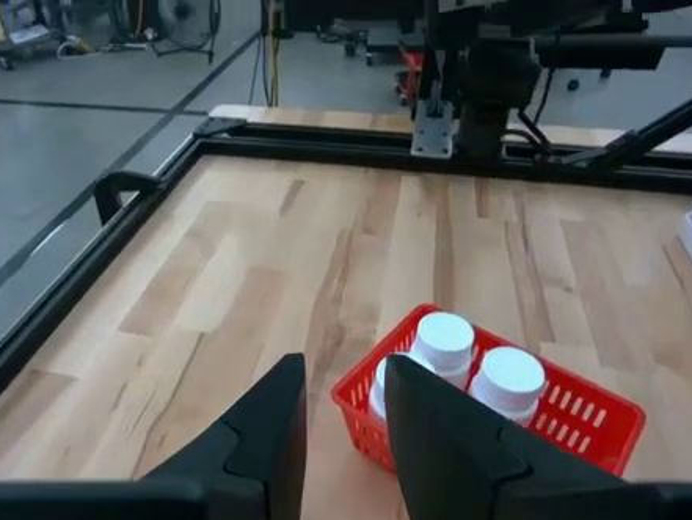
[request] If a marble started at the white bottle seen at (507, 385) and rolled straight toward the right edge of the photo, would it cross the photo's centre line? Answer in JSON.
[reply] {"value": "no"}
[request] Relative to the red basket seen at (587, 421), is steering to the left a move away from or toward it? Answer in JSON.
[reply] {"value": "away from"}
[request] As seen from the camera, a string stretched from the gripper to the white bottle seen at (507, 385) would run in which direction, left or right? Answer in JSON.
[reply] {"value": "right"}
